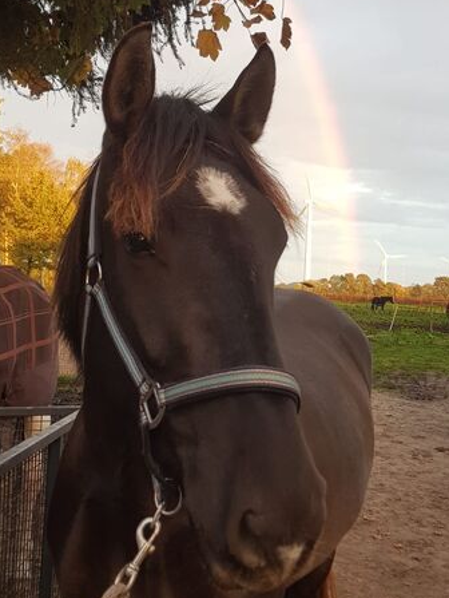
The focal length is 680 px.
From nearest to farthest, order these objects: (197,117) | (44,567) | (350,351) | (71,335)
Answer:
(197,117) → (71,335) → (44,567) → (350,351)

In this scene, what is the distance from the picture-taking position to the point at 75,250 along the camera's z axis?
1948 mm

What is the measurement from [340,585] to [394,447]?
14.5 feet

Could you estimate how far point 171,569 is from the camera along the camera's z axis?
1.96 meters

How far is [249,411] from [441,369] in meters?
17.0

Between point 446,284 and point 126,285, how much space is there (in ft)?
148

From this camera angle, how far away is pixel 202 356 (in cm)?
146

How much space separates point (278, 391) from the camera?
1442 mm

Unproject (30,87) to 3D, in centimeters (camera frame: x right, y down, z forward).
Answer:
(-152, -165, 511)

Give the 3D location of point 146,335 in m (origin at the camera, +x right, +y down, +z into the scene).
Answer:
(-0.18, 0.08, 1.55)

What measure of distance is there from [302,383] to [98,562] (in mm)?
1263

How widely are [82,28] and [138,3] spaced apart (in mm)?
628

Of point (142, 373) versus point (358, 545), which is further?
point (358, 545)

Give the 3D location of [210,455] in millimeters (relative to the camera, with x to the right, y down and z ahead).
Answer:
(-30, 319, 1415)

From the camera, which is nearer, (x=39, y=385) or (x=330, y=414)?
(x=330, y=414)

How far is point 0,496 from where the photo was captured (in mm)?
2329

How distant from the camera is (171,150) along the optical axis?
162cm

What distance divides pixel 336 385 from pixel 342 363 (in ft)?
1.50

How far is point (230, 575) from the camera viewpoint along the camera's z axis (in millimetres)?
1385

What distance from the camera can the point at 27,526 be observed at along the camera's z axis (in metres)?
2.76

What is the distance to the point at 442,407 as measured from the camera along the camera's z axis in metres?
12.3

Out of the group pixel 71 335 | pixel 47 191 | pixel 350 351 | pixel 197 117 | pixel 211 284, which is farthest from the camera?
pixel 47 191

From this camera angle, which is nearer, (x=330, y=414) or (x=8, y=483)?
(x=8, y=483)
